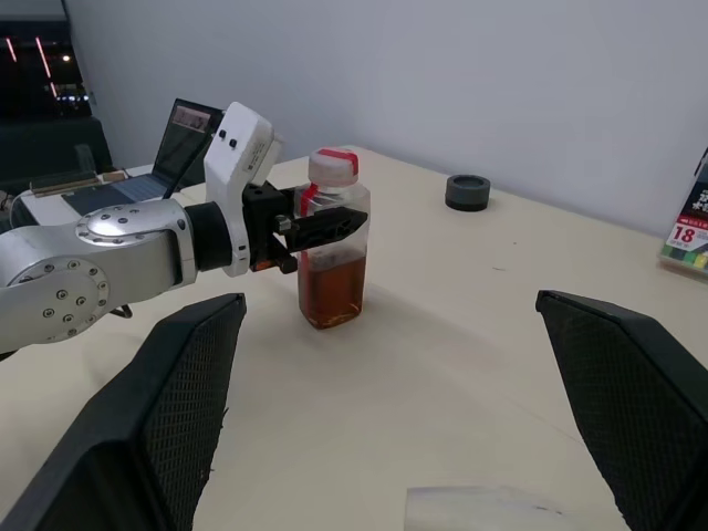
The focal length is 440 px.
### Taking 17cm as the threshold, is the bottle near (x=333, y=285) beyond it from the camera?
yes

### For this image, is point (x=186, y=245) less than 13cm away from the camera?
no

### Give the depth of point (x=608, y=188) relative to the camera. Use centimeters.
about 57.8cm

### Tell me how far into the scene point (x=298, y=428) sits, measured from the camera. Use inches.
about 12.2in

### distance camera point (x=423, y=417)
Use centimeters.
about 31.8cm

